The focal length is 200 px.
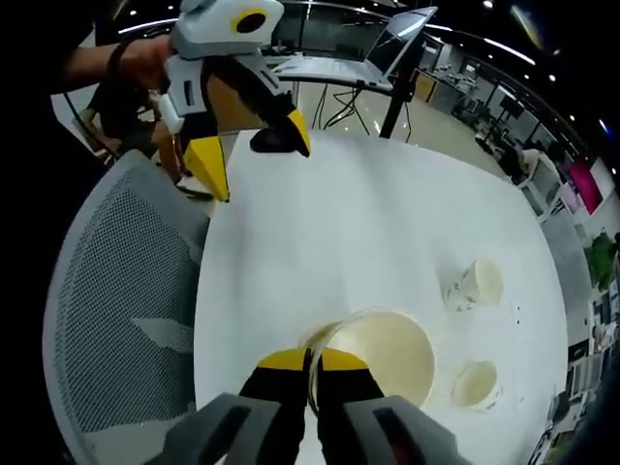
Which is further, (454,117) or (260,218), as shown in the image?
(454,117)

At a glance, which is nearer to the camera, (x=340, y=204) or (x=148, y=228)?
(x=148, y=228)

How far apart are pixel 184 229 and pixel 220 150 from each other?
0.569 ft

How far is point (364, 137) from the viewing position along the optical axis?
445mm

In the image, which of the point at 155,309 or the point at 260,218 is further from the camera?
the point at 260,218

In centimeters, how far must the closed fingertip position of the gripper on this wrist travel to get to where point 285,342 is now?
11.1

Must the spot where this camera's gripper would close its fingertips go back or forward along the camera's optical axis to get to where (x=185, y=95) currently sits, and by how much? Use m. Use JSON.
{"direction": "back", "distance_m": 0.035}

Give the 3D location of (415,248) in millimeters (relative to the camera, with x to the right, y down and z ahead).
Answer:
(167, 1, 298)

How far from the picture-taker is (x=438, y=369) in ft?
0.684

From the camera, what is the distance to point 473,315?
0.251 m

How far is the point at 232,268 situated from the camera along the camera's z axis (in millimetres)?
250

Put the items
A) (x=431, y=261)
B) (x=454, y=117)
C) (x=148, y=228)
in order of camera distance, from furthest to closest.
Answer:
(x=454, y=117)
(x=431, y=261)
(x=148, y=228)

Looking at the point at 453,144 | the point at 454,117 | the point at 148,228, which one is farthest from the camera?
the point at 454,117

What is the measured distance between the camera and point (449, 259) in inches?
11.72

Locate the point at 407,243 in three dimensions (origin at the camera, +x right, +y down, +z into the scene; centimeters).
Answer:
(15.4, -0.7, 30.1)

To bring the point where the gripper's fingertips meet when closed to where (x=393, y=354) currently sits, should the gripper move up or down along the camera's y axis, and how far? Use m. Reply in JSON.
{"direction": "down", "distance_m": 0.024}

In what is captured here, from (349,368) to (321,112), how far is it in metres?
2.368

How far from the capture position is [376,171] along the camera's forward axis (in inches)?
14.86

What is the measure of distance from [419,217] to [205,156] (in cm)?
34.8

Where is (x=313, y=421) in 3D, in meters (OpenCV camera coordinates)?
(0.002, 0.195, 0.166)

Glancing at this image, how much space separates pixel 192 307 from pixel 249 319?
0.105 m

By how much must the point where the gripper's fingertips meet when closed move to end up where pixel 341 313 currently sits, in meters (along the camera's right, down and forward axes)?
(0.026, 0.025, 0.111)

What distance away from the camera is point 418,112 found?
2467 mm

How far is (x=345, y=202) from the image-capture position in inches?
12.76

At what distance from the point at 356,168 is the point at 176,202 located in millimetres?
323

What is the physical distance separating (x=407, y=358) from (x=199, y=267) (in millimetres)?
290

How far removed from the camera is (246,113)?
4.511 feet
